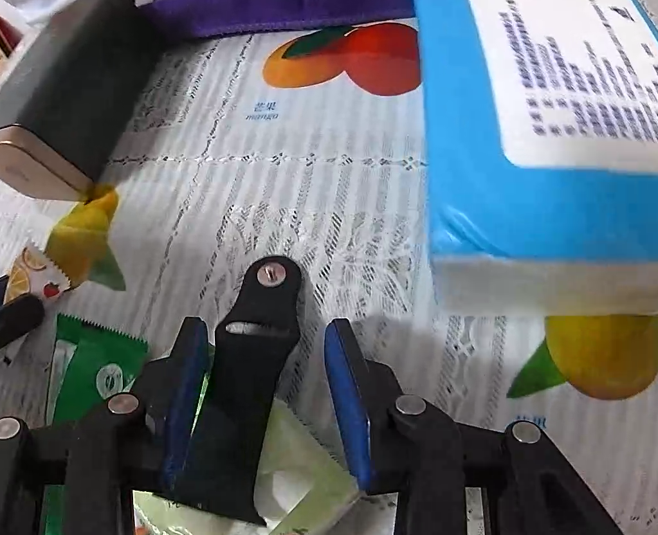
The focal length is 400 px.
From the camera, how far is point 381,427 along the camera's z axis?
2.85 inches

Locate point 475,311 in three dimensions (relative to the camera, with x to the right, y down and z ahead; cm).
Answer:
(4.4, 1.4, 11.3)

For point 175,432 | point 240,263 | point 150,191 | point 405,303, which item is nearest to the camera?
point 175,432

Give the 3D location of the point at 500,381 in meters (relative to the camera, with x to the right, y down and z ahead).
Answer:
(0.055, 0.036, 0.114)

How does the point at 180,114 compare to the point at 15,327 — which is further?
the point at 180,114

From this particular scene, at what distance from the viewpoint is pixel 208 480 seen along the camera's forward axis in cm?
9.5

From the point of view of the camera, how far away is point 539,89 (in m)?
0.079

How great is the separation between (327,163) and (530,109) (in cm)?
9.4

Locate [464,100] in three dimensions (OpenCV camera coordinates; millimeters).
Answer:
(33, -38, 84)

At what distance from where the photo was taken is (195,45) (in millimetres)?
212

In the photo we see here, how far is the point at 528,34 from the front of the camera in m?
0.085

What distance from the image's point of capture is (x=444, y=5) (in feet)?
0.314

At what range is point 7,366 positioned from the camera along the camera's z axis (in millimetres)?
163

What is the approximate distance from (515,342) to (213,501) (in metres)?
0.101

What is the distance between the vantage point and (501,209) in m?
0.075

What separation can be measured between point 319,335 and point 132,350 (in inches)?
2.95

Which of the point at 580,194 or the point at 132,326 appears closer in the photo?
the point at 580,194

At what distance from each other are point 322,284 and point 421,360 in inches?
1.72

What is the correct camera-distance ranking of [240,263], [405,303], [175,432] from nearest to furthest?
1. [175,432]
2. [405,303]
3. [240,263]

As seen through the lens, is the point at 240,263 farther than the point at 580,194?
Yes

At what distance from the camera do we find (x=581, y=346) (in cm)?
11.0

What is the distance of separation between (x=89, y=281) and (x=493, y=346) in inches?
6.94

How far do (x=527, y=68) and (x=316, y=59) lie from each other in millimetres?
126
